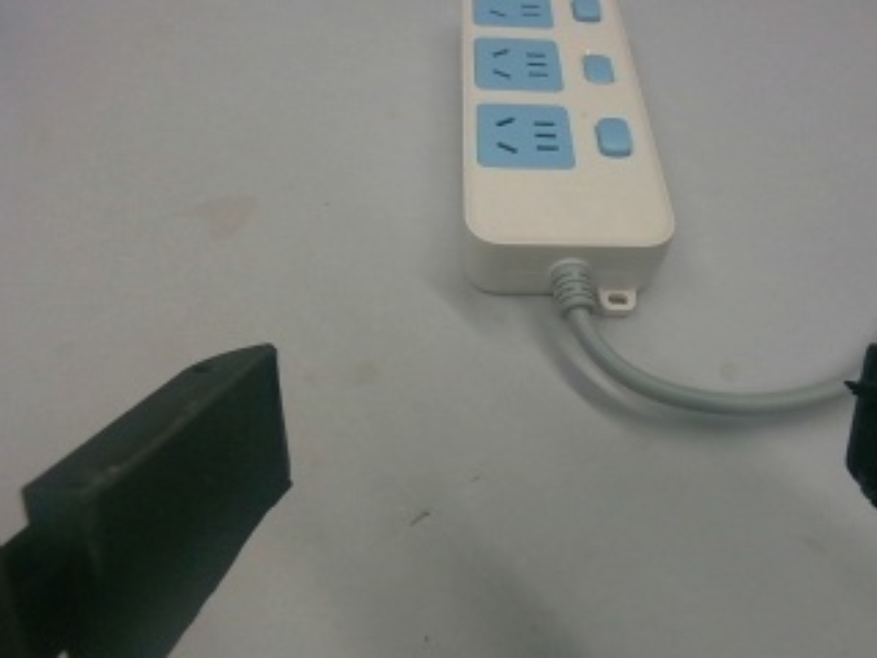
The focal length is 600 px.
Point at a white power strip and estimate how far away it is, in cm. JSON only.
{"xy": [565, 196], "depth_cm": 20.1}
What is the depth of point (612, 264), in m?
0.199
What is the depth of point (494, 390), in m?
0.192
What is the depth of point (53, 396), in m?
0.180
